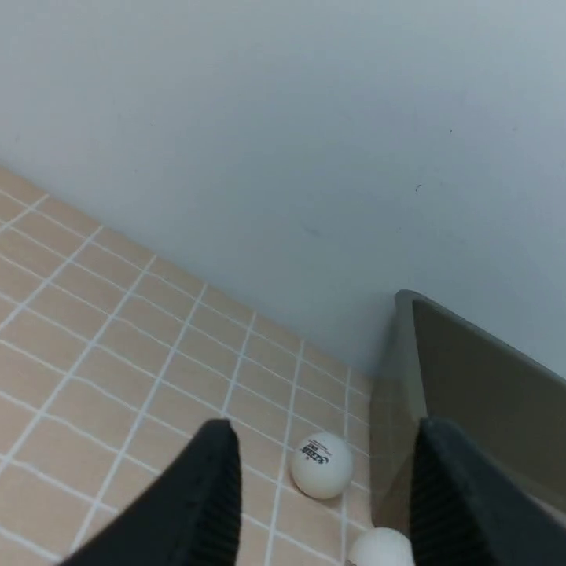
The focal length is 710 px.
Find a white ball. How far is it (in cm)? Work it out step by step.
Position in the image: (322, 468)
Endpoints: (300, 488), (345, 443)
Size in pixels = √((345 − 300)² + (488 − 443)²) = 64 px
Actual size ≈ 3.9 cm
Depth = focal length × actual size ÷ size in pixels = 710 × 3.9 ÷ 64 = 43.3 cm
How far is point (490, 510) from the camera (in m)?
0.086
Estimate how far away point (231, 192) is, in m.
0.574
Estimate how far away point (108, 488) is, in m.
0.361
